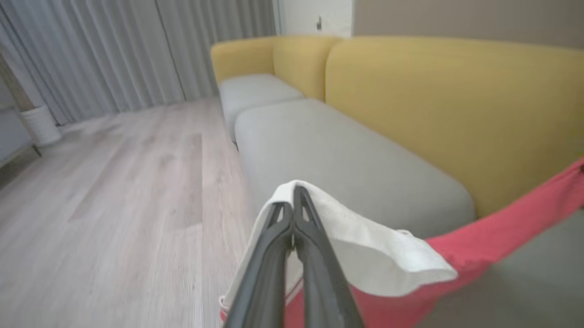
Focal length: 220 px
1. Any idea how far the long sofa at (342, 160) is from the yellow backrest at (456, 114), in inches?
It's about 14 in.
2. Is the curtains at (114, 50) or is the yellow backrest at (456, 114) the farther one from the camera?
My answer is the curtains.
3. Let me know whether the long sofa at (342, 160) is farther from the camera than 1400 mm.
no
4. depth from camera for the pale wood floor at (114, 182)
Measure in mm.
The pale wood floor at (114, 182) sits about 1459 mm away.
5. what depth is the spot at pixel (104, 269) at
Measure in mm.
Approximately 887 mm.
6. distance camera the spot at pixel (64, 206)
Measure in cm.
Estimated at 128 cm.
